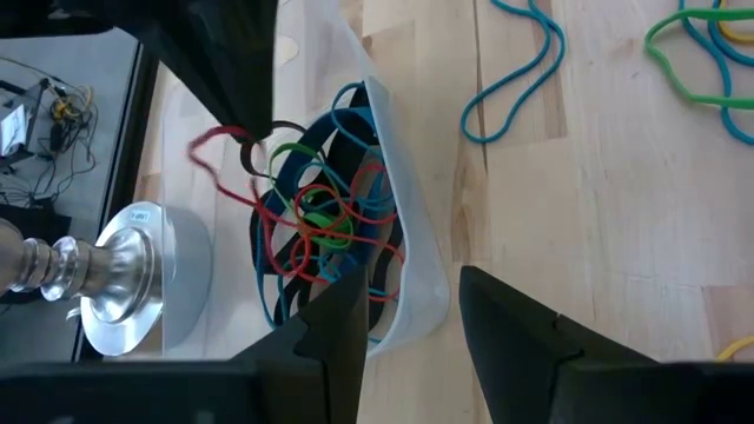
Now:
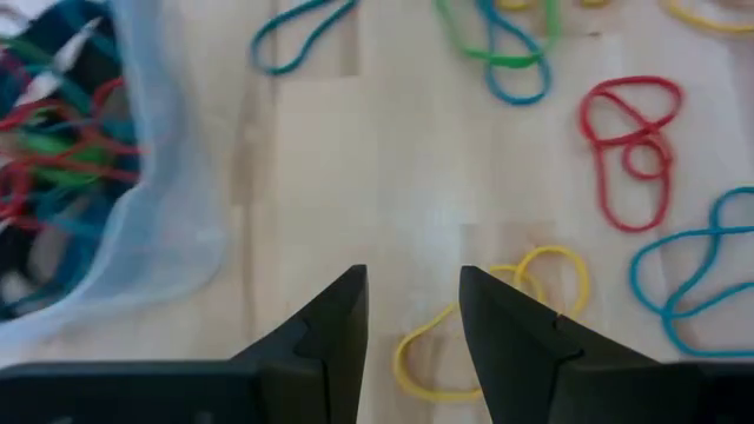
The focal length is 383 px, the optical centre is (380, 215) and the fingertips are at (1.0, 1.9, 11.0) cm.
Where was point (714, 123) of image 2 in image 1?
out of view
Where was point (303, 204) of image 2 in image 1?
[519, 261]
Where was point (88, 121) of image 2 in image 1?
[345, 200]
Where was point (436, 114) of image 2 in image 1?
[659, 167]
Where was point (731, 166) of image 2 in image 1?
out of view
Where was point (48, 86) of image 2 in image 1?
[314, 172]
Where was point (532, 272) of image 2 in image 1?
out of view
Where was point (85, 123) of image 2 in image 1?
[342, 201]
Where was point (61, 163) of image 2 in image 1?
[329, 232]
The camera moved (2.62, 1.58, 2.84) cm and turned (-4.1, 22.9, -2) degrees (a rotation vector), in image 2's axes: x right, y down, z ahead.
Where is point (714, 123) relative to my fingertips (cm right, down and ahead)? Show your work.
Match in image 1: out of view, so can't triangulate
Estimated depth ≈ 17.4 cm
Right of the camera ≈ 15.4 cm
Down from the camera ≈ -4.3 cm
Offset = (right, down, depth) − fingertips = (15.4, -4.3, 17.4) − (1.0, 1.9, 11.0) = (14.4, -6.2, 6.4) cm
Between the fingers? no
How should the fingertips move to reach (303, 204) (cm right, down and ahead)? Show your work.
Match in image 1: (519, 261)
Lens distortion: small
Without the rotation = (519, 261) rotated by (4.1, -22.9, 2) degrees = (359, 233)
Shift in x = 359 − 303 = 56 px
Pixels from centre = 359 − 380 = -21 px
Depth = (focal length × move right − pixels from centre × move ahead) ÷ shift = (383 × 2.62 − (-21) × 2.84) ÷ 56 = (1003.46 − (-59.64)) ÷ 56 = 1063.1 ÷ 56 = 19.0 cm
Right of the camera = (x − centre x) × depth ÷ focal length = (303 − 380) × 19.0 ÷ 383 = -3.8 cm
Down from the camera = (y − centre y) × depth ÷ focal length = (204 − 215) × 19.0 ÷ 383 = -0.5 cm
Offset = (right, down, depth) − fingertips = (-3.8, -0.5, 19.0) − (1.0, 1.9, 11.0) = (-4.8, -2.4, 8.0) cm
Between the fingers? no
